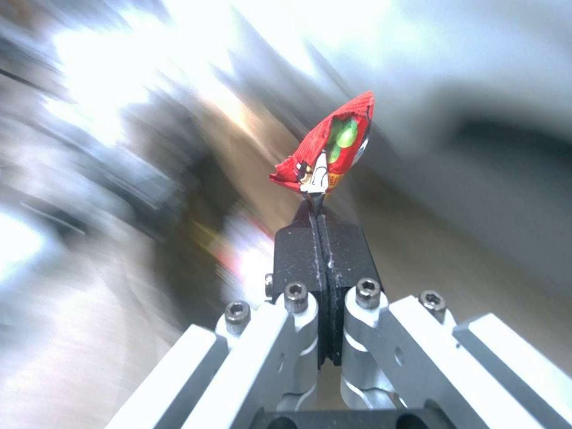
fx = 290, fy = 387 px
How far is the spot at pixel 312,312 to the spot at pixel 372,329? Measure in centimetres.
1.9

How far is the spot at pixel 367,342 to the spot at pixel 355,359? Measure in centimetres.
0.8

What is the depth value of the spot at pixel 372,329? Measure in centimetres.
9.0

Give the depth of the spot at pixel 312,312 relative to the camera. Measure in centimetres.
9.4

How much distance separates the camera from the spot at pixel 355,359? Measure in centimetres.
9.7

